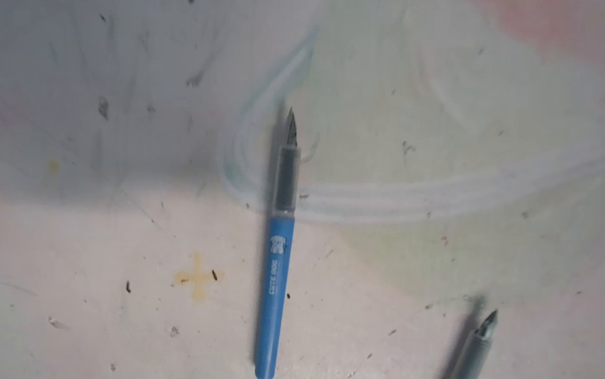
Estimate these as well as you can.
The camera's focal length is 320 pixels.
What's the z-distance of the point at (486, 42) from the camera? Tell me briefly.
6.7 inches or so.
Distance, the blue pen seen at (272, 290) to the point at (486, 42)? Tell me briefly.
roughly 5.7 inches
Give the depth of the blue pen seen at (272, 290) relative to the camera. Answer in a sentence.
Its depth is about 5.8 inches.
